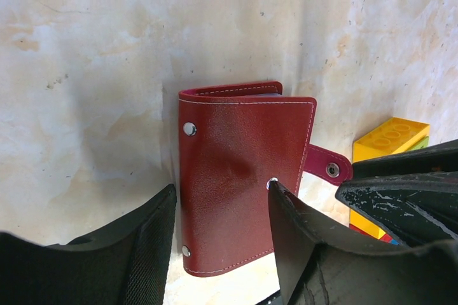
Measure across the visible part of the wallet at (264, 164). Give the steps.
Real span ≈ 11.1 cm
Opposite edges: (262, 82), (268, 253)
Span in pixels = sqrt((268 - 262)^2 + (253 - 82)^2) = 171 px
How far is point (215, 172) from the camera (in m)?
0.141
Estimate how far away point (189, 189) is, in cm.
14.0
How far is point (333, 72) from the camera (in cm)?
19.5
